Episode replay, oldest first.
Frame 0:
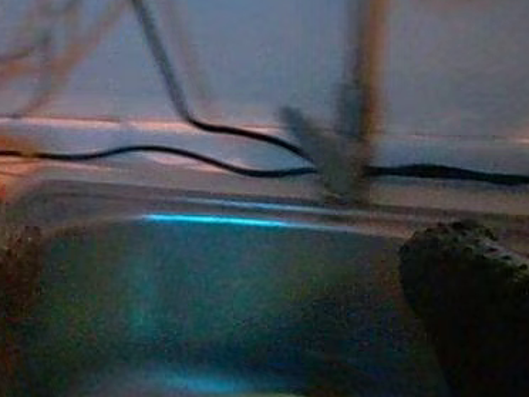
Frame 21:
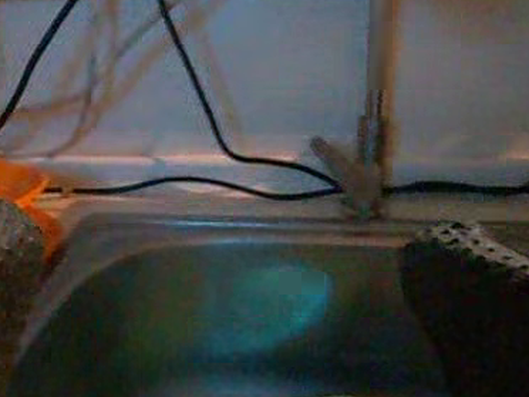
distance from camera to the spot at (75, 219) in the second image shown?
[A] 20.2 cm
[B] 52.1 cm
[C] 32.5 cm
B
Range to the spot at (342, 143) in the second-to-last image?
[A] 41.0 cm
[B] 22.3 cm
A
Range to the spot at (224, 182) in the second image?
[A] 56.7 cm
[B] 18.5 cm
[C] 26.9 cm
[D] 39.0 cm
A
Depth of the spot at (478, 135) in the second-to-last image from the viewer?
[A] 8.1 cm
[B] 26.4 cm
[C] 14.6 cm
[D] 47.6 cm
D
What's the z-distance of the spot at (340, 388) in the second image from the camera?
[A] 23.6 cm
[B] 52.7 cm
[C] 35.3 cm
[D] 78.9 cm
B
